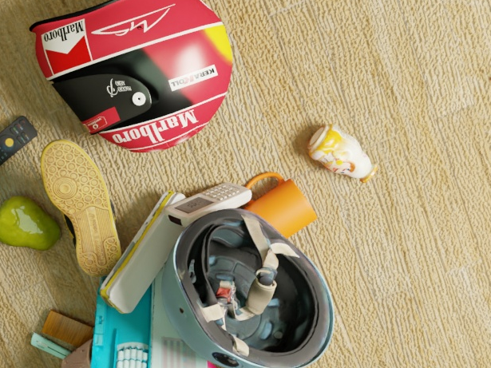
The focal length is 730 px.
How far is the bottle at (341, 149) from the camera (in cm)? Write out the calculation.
Edge pixels: (312, 135), (374, 173)
Physical size parallel to the image plane ~ 11.5 cm
Size in the image = sqrt((374 - 312)**2 + (173 - 135)**2) = 73 px
Depth = focal length * physical size / size in the image = 730 * 11.5 / 73 = 115.0 cm
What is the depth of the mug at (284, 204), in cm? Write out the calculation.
Edge pixels: (248, 180), (310, 223)
Physical size parallel to the image plane ~ 12.0 cm
Size in the image = sqrt((310 - 248)**2 + (223 - 180)**2) = 75 px
Depth = focal length * physical size / size in the image = 730 * 12.0 / 75 = 116.8 cm
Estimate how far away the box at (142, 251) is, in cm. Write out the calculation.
Edge pixels: (184, 196), (110, 305)
Physical size parallel to the image plane ~ 20.7 cm
Size in the image = sqrt((184 - 110)**2 + (305 - 196)**2) = 132 px
Depth = focal length * physical size / size in the image = 730 * 20.7 / 132 = 114.5 cm
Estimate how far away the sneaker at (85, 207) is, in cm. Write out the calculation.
Edge pixels: (50, 143), (108, 273)
Physical size parallel to the image plane ~ 21.9 cm
Size in the image = sqrt((108 - 50)**2 + (273 - 143)**2) = 142 px
Depth = focal length * physical size / size in the image = 730 * 21.9 / 142 = 112.6 cm
